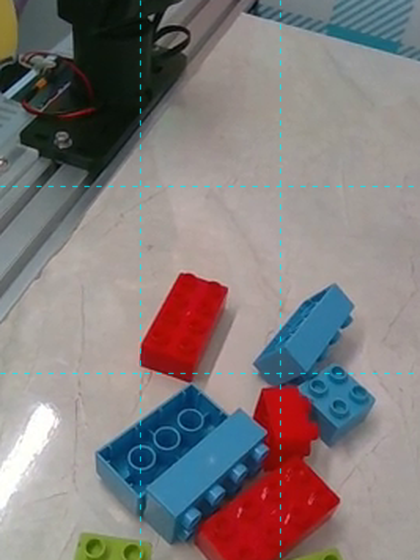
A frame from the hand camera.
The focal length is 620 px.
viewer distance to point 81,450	0.307 m.
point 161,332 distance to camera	0.344 m.
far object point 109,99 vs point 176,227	Point 109,99.
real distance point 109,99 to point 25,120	0.068 m.
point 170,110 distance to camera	0.550 m.
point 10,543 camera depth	0.270 m.
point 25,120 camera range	0.508 m.
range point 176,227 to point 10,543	0.241 m.
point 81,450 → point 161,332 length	0.078 m.
